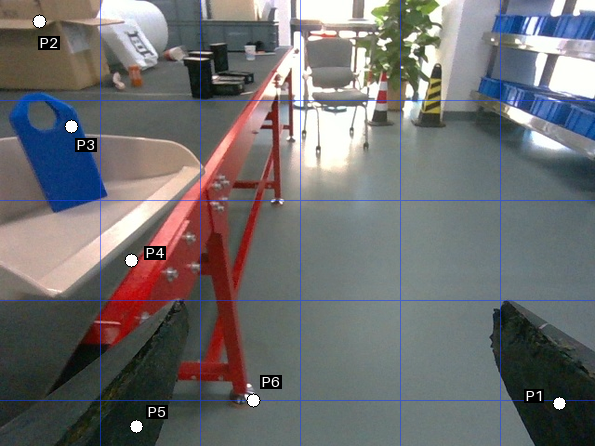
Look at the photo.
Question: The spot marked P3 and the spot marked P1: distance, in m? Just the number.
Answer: 0.366

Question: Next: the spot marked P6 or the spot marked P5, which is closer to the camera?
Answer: spot marked P5

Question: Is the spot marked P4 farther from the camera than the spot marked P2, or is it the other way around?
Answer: spot marked P2

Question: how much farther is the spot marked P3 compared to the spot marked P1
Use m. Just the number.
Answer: 0.238

